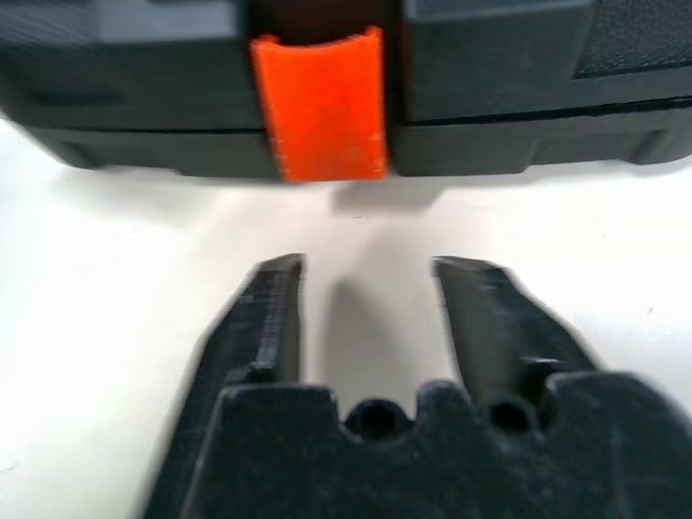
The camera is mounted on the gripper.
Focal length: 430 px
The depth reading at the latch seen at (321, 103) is 9 cm.
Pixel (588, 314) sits 11 cm from the camera.
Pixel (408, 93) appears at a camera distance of 10 cm.
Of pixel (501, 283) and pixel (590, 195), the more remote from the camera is pixel (590, 195).
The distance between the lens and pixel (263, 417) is 6 cm.
